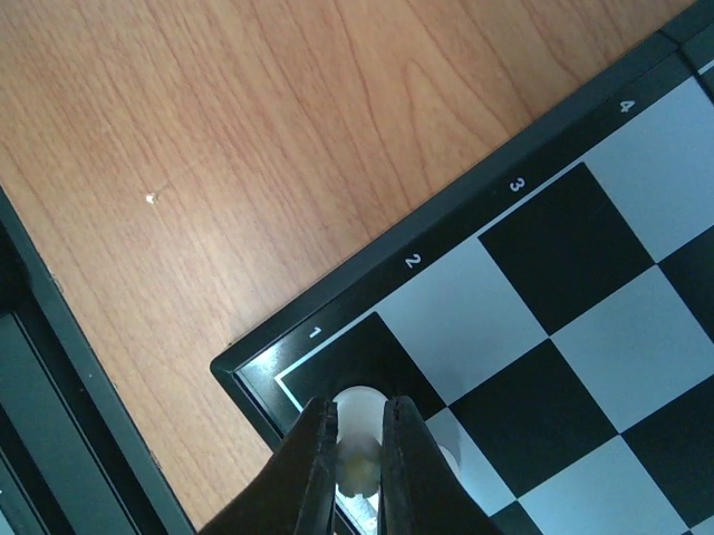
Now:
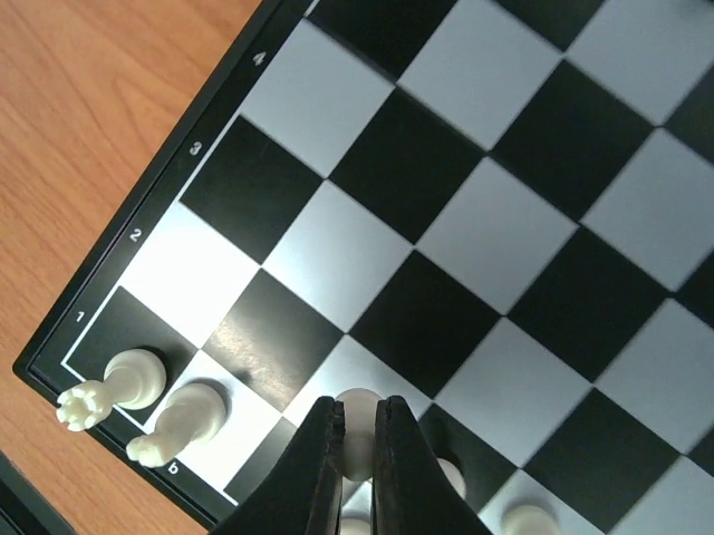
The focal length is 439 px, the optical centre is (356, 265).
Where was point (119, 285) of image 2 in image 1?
[375, 311]
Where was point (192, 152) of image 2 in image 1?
[512, 187]
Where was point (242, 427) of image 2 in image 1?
hidden
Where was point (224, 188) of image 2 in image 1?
[536, 240]
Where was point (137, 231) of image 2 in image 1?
[416, 257]
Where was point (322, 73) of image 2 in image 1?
[693, 145]
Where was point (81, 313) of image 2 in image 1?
[318, 329]
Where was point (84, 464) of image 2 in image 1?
[233, 475]
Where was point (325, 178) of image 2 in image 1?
[655, 263]
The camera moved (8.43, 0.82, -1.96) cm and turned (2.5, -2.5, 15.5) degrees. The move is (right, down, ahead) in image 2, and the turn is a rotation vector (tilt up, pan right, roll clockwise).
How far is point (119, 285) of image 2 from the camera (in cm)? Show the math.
In image 1: (375, 311)
Lens distortion: small
Corrected for the turn = (375, 311) rotated by (-2.5, 2.5, -15.5) degrees = (408, 321)
Shift in x = 408 - 119 = 289 px
Pixels from centre = 408 - 356 = 52 px
Depth = (focal length · move right - pixels from centre · move ahead) / shift = (439 · 8.43 - 52 · (-1.96)) / 289 = (3700.77 - (-101.92)) / 289 = 3802.69 / 289 = 13.2 cm
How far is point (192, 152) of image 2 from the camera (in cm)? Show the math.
In image 1: (512, 187)
Lens distortion: small
Corrected for the turn = (512, 187) rotated by (-2.5, 2.5, -15.5) degrees = (508, 164)
Shift in x = 508 - 192 = 316 px
Pixels from centre = 508 - 356 = 152 px
Depth = (focal length · move right - pixels from centre · move ahead) / shift = (439 · 8.43 - 152 · (-1.96)) / 316 = (3700.77 - (-297.92)) / 316 = 3998.69 / 316 = 12.7 cm
